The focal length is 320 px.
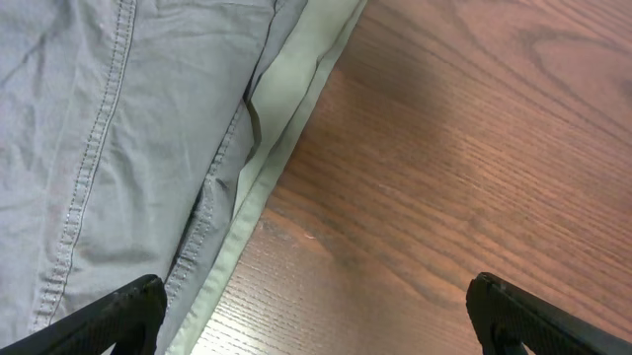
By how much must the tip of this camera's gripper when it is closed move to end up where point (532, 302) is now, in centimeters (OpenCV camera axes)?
(5.1, -0.4, -2.1)

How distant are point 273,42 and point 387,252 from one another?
18.3 cm

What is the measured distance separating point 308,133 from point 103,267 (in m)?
0.169

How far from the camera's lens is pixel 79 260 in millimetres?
204

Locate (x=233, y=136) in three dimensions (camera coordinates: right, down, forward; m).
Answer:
(-0.058, -0.028, 0.219)

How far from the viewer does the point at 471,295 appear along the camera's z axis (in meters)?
0.094

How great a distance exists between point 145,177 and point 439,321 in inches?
9.42

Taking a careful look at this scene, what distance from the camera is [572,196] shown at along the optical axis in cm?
27.6

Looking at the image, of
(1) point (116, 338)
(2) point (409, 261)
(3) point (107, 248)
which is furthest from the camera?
(2) point (409, 261)

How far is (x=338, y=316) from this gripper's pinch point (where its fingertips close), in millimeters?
161

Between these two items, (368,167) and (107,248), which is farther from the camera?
(368,167)

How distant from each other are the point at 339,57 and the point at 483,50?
0.133 m

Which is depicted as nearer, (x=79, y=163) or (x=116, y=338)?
(x=116, y=338)

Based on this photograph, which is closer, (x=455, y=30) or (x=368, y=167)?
(x=368, y=167)

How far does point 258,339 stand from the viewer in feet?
0.758

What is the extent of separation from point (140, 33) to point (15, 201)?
14.0 centimetres

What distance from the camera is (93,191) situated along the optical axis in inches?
8.24

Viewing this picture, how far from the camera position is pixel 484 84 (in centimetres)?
28.3

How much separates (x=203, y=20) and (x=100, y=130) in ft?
0.345

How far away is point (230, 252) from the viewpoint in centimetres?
23.1

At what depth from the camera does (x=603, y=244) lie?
27.2 cm

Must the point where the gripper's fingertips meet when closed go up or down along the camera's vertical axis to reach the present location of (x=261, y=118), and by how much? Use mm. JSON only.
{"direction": "up", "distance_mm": 78}

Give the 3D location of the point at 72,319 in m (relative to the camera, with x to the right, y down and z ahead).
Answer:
(-0.049, 0.028, 0.064)

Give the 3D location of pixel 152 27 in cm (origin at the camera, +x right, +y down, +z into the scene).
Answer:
(-11.8, -10.7, 22.6)

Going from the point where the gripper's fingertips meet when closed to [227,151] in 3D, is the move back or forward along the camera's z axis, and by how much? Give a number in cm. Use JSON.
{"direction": "forward", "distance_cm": 12.2}

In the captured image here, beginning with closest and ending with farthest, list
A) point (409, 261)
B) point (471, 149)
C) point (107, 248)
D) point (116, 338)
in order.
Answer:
point (116, 338), point (107, 248), point (409, 261), point (471, 149)

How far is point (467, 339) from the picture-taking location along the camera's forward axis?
247 millimetres
